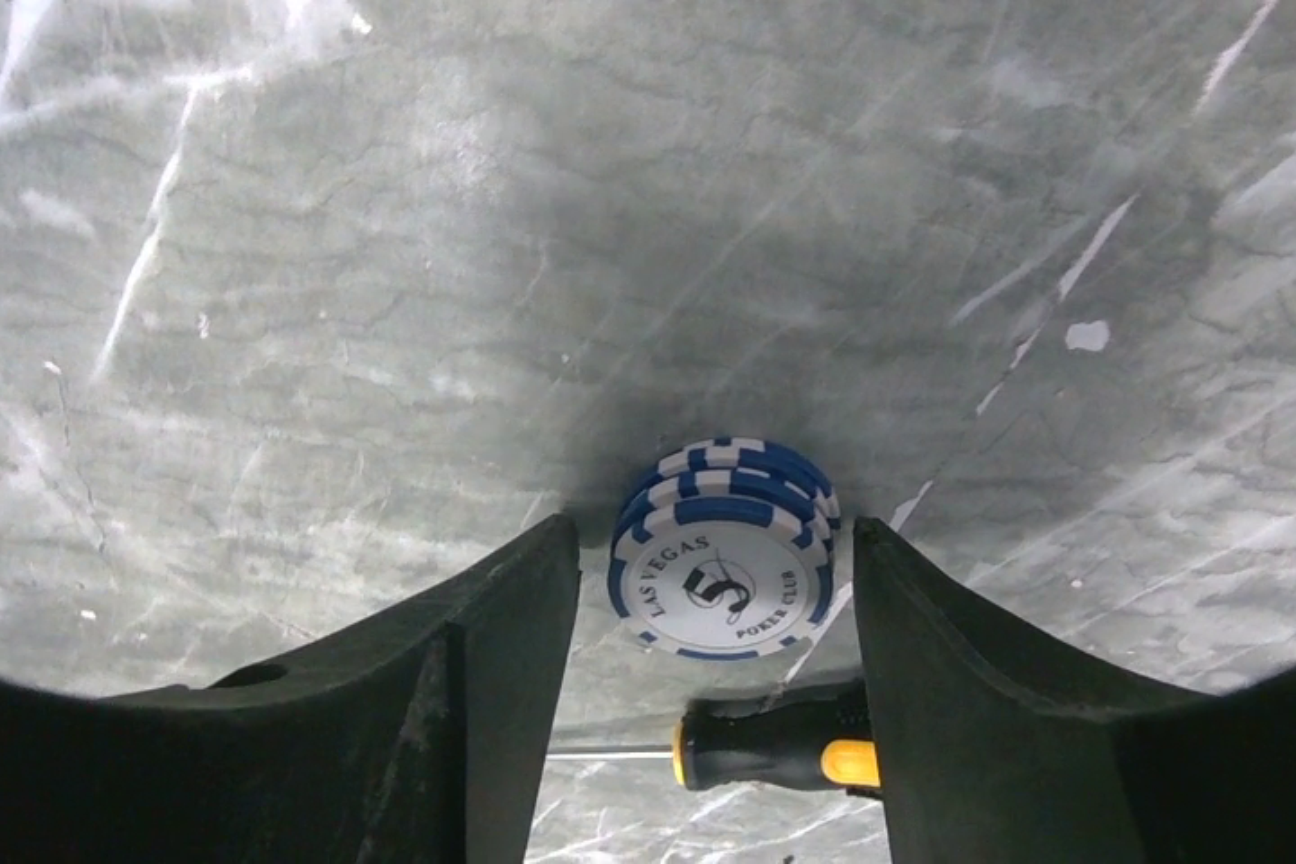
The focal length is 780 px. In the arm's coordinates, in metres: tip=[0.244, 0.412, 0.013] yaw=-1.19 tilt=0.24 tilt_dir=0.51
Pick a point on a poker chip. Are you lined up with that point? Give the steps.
Poker chip: pixel (719, 584)
Spot straight below the gripper: (711, 526)
Error right in the picture ≈ 0.003 m
Error up in the picture ≈ 0.003 m
Picture right, in the arm's axes = (cos(yaw), sin(yaw)) = (cos(-1.19), sin(-1.19)) = (0.372, -0.928)
Picture up, in the arm's axes = (-sin(yaw), cos(yaw)) = (0.928, 0.372)
Move = error right · picture right + error up · picture up = 0.003 · (0.372, -0.928) + 0.003 · (0.928, 0.372) = (0.004, -0.002) m
Target = tip + move = (0.244, 0.412) + (0.004, -0.002) = (0.248, 0.410) m
Distance to move = √(0.004² + (-0.002)²) = 0.004 m
Lined up (within 0.02 m)? 0.004 < 0.02, so yes
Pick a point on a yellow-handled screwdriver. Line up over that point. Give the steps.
Yellow-handled screwdriver: pixel (787, 742)
Spot straight below the gripper: (711, 526)
Error right in the picture ≈ 0.017 m
Error up in the picture ≈ -0.055 m
Picture right, in the arm's axes = (cos(yaw), sin(yaw)) = (cos(-1.19), sin(-1.19)) = (0.372, -0.928)
Picture up, in the arm's axes = (-sin(yaw), cos(yaw)) = (0.928, 0.372)
Move = error right · picture right + error up · picture up = 0.017 · (0.372, -0.928) + (-0.055) · (0.928, 0.372) = (-0.045, -0.036) m
Target = tip + move = (0.244, 0.412) + (-0.045, -0.036) = (0.199, 0.376) m
Distance to move = √((-0.045)² + (-0.036)²) = 0.058 m
Lined up to begin with (within 0.02 m)? 0.058 ≥ 0.02, so no
